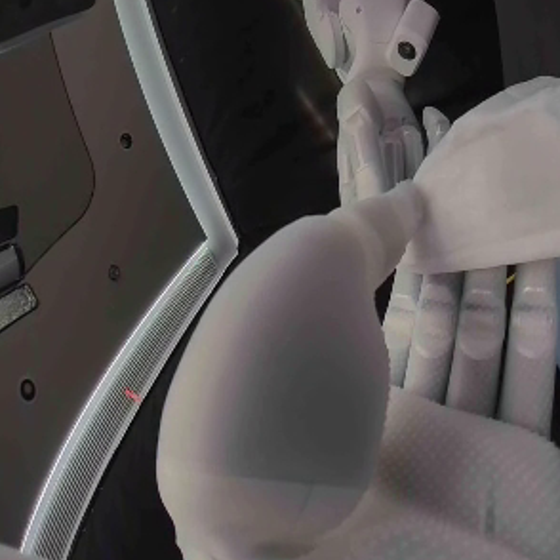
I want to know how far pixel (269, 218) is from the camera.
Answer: 5.2 feet
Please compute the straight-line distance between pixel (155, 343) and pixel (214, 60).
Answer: 4.1 feet
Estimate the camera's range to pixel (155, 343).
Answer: 4.7 feet
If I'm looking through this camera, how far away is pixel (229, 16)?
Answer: 3.2 feet
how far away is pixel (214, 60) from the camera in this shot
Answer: 3.8 feet
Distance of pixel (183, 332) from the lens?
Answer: 5.2 feet
